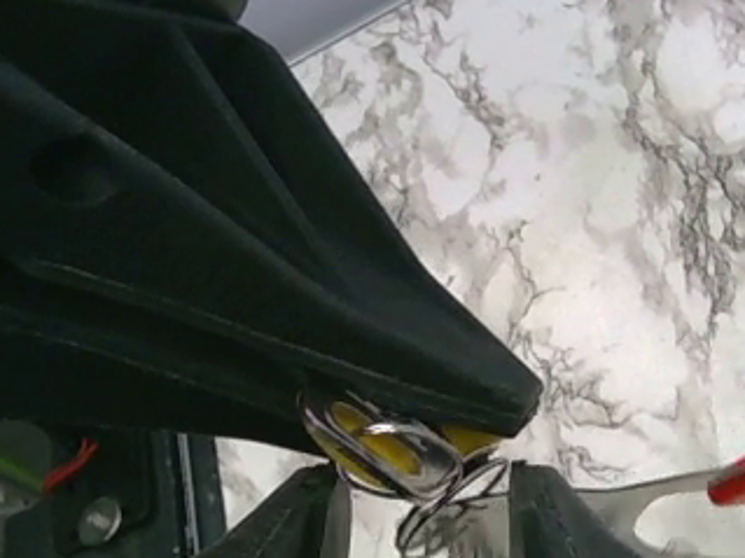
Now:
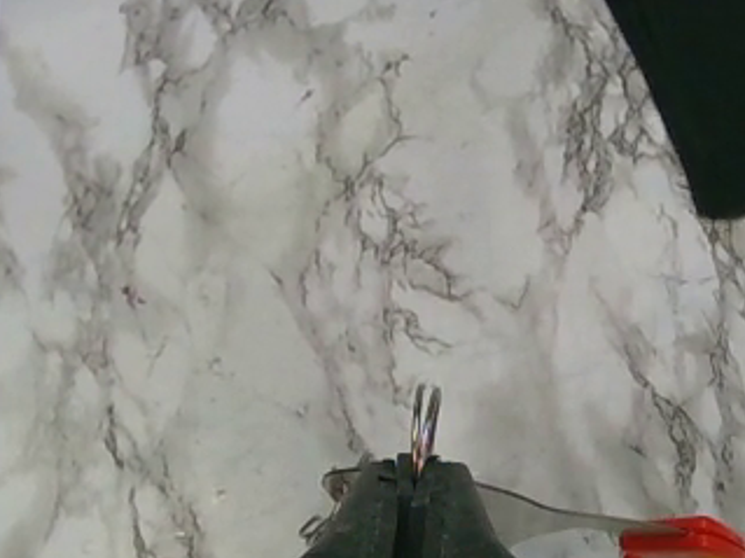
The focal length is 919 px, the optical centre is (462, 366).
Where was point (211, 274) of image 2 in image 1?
hidden
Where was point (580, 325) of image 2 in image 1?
[737, 420]
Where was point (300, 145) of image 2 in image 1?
hidden
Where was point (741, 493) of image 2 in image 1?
out of view
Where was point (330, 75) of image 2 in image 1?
[465, 258]
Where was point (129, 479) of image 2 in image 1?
out of view
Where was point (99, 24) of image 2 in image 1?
hidden
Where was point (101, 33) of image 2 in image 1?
hidden
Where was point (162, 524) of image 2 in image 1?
out of view
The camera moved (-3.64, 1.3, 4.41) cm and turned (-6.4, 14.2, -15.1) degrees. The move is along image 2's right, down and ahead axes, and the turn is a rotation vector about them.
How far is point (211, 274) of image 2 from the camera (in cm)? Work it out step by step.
Same point in image 1: hidden, so can't triangulate
Depth by eye ≈ 42.6 cm
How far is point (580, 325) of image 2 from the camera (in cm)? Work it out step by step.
Same point in image 1: (737, 420)
Lens distortion: small
Without the rotation = (737, 420) rotated by (6.4, -14.2, 15.1) degrees = (494, 355)
Parallax in x = 494 − 580 = -86 px
Pixels from centre = 494 − 462 = 32 px
Depth = (focal length × move right − pixels from centre × move ahead) / parallax = (919 × (-3.64) − 32 × 4.41) / (-86) = (-3345.16 − 141.12) / (-86) = -3486.28 / (-86) = 40.5 cm
